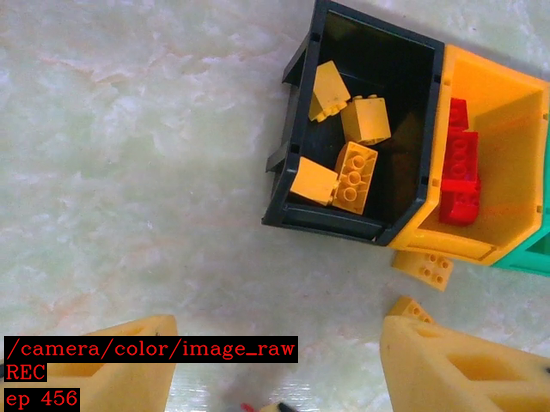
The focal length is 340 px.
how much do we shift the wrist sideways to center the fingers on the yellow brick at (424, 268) Should be 5.6 inches to the right.
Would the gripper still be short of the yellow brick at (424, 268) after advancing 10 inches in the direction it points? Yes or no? No.
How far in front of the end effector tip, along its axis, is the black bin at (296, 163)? Still 6.4 inches.
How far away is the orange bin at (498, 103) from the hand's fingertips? Around 14.5 inches to the orange bin at (498, 103).
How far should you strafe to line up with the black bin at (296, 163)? It's 0.5 inches to the right.
